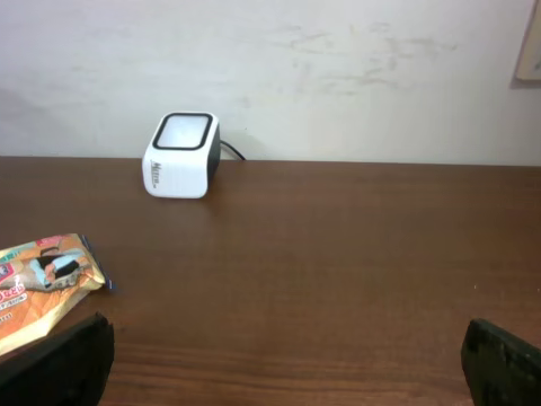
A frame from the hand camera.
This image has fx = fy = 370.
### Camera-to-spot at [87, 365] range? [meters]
0.085 m.

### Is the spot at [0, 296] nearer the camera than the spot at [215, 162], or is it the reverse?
The nearer one is the spot at [0, 296].

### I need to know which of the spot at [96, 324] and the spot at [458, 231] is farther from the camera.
The spot at [458, 231], I'd say.

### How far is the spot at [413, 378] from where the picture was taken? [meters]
Depth: 0.268 m.

